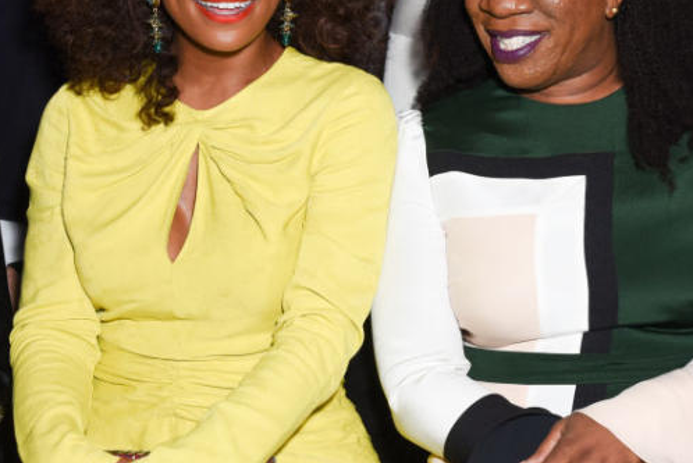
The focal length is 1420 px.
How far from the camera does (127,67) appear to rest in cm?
280

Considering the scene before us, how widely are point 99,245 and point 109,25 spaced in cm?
48

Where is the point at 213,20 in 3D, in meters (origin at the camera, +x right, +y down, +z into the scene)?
(-0.25, -0.40, 2.66)

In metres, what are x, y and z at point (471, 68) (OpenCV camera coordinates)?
(0.26, -0.34, 2.93)

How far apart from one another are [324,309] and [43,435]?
52cm

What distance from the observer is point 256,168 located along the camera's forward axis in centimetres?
263

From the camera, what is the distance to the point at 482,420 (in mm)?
2458

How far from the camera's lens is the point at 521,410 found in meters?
2.47

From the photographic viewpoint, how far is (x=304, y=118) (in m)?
2.65

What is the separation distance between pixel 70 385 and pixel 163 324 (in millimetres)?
200

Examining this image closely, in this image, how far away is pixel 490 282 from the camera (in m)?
2.66

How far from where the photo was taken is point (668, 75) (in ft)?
8.86

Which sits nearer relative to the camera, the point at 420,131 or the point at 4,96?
the point at 420,131

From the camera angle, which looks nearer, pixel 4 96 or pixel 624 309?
pixel 624 309

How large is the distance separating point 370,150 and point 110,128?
505 mm

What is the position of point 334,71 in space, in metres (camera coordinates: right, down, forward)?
(-0.02, -0.31, 2.75)

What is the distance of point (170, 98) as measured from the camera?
108 inches

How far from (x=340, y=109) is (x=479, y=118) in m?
0.30

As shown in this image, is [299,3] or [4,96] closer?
[299,3]

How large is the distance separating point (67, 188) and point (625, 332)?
42.4 inches

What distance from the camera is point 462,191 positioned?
8.86ft
